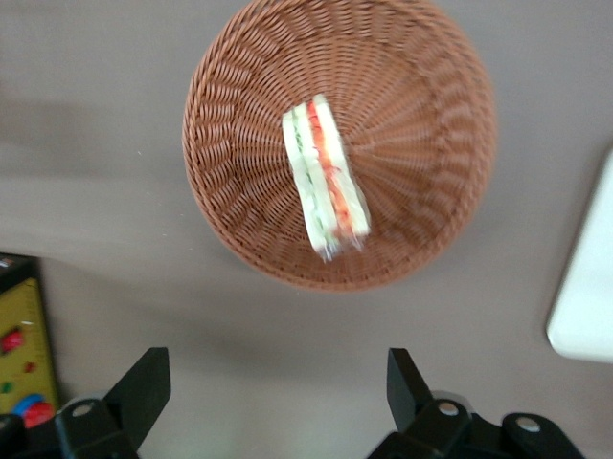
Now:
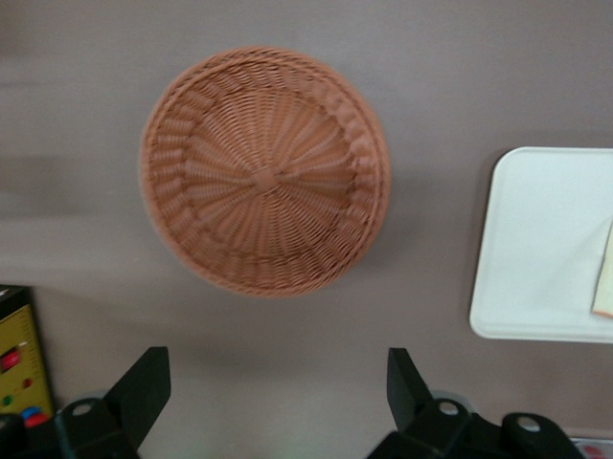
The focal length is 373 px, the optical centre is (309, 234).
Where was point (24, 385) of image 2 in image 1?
[26, 370]
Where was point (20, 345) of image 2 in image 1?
[23, 324]
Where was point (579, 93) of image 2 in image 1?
out of view
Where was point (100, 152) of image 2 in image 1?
[130, 102]
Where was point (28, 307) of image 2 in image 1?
[34, 282]
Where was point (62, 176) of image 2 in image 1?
[83, 128]
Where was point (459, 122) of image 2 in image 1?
[576, 97]
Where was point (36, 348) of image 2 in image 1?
[41, 328]
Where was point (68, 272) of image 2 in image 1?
[82, 243]
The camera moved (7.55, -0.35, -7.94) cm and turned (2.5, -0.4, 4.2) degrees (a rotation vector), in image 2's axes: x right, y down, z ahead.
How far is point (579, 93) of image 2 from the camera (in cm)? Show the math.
Match in image 1: out of view, so can't triangulate
Estimated depth ≈ 43.3 cm
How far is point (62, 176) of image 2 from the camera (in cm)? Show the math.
Match in image 1: (83, 128)
Lens distortion: small
With the camera's turn undone = (83, 128) rotated by (-2.5, 0.4, -4.2) degrees = (82, 162)
Shift in x = 82 - 62 = 20 px
Pixels from centre = 82 - 309 = -227 px
Depth = (focal length × move right - pixels from centre × move ahead) / shift = (373 × 7.55 - (-227) × (-7.94)) / 20 = (2816.15 - 1802.38) / 20 = 1013.77 / 20 = 50.7 cm
